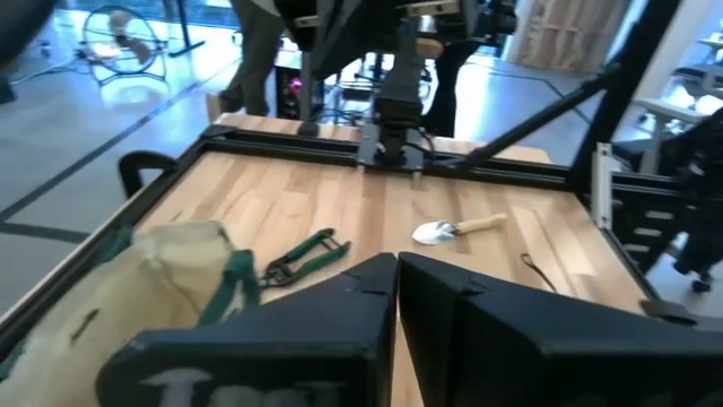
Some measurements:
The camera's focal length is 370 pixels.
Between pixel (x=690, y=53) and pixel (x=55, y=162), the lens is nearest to pixel (x=55, y=162).
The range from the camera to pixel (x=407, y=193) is 0.65 metres.
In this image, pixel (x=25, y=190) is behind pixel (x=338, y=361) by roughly 1.83 metres.
